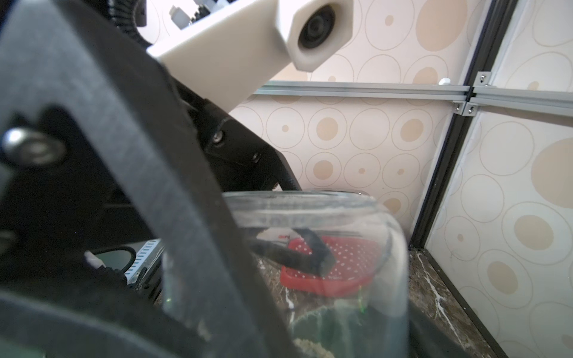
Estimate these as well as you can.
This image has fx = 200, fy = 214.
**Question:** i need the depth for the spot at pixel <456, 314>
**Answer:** It's roughly 44.4 cm from the lens.

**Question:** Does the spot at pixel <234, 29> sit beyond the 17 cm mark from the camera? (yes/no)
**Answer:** no

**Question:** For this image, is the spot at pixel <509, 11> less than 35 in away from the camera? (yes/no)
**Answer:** yes

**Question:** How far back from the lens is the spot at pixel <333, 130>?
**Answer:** Estimated at 53.6 cm.

